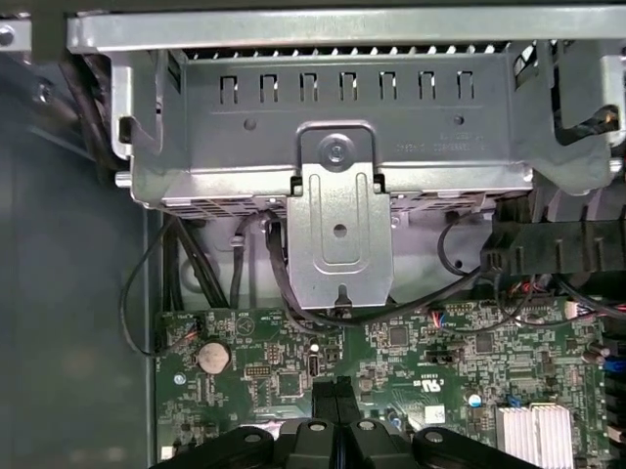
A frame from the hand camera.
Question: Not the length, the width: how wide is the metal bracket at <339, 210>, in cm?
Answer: 4.7

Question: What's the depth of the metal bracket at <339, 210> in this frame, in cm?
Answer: 18.1

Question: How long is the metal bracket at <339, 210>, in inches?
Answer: 3.2

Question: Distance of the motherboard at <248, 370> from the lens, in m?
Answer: 0.257

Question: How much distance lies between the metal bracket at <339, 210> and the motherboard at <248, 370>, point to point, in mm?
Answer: 137

